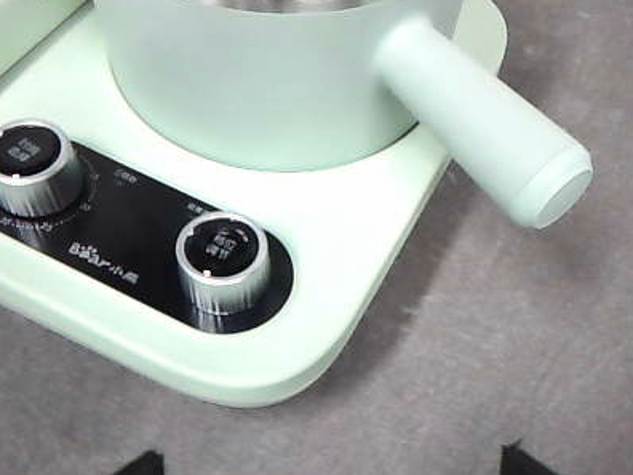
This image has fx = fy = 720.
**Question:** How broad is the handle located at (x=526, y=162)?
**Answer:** 0.028 m

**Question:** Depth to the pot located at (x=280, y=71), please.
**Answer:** 0.257 m

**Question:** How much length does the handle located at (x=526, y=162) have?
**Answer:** 0.087 m

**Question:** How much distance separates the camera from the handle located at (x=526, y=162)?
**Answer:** 0.228 m

